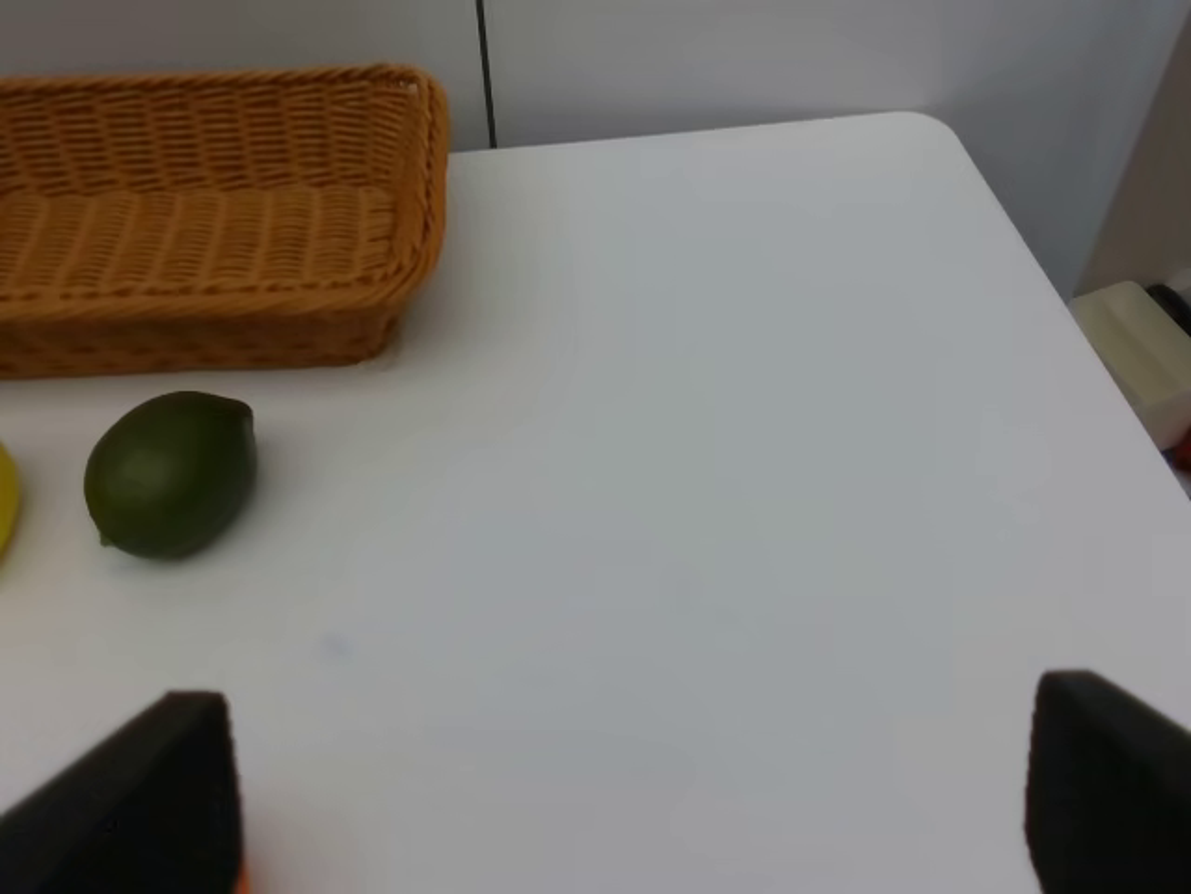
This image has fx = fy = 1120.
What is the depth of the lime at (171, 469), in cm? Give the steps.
True size: about 7.0 cm
Opposite edges: (171, 393), (171, 559)
Size in pixels = 559 - 393 = 166 px
Depth = focal length * true size / size in pixels = 1120 * 7.0 / 166 = 47.2 cm
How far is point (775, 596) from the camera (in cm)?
44.9
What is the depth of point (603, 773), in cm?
39.9
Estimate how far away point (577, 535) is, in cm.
47.4
